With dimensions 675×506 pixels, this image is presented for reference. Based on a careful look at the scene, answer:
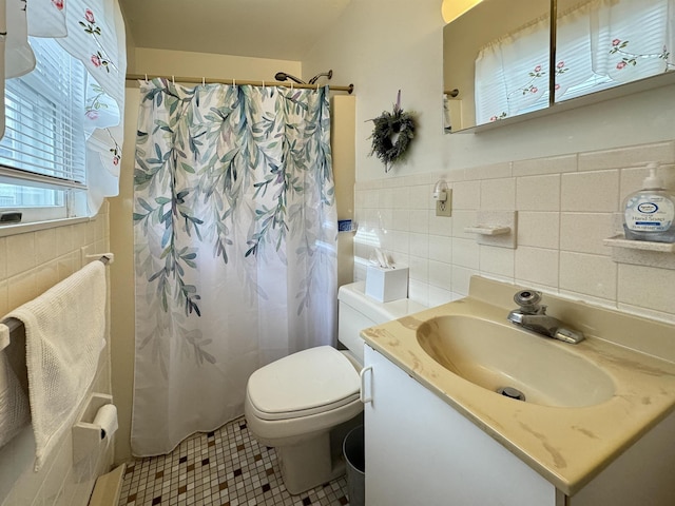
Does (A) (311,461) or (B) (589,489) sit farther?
(A) (311,461)

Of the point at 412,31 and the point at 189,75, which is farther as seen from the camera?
the point at 189,75

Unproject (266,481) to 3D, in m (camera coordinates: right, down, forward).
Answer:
(-0.32, 1.02, 1.38)

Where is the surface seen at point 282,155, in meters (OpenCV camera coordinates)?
(-0.29, -0.52, 1.63)

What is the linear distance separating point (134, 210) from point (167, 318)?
21.3 inches

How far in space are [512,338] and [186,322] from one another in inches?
56.8

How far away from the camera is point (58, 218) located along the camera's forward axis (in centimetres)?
93

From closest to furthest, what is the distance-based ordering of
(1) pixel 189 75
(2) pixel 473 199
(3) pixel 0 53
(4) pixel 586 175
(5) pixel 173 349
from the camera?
1. (3) pixel 0 53
2. (4) pixel 586 175
3. (2) pixel 473 199
4. (5) pixel 173 349
5. (1) pixel 189 75

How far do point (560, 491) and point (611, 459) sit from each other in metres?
0.09

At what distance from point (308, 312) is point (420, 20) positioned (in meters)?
1.50

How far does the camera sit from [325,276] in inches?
70.4

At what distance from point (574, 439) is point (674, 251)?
45 cm

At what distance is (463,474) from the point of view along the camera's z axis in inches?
22.9

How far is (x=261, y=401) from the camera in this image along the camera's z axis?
1147 mm

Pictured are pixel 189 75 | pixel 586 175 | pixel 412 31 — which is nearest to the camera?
pixel 586 175

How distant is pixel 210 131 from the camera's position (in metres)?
1.53

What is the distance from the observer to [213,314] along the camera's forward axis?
161 centimetres

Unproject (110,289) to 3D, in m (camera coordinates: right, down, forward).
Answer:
(-1.07, 0.17, 1.44)

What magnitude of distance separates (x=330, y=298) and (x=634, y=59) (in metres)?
1.48

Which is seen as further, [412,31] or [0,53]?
[412,31]

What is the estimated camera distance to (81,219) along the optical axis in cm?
102

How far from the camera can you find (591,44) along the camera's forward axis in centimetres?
73

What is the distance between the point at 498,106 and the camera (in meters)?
0.94
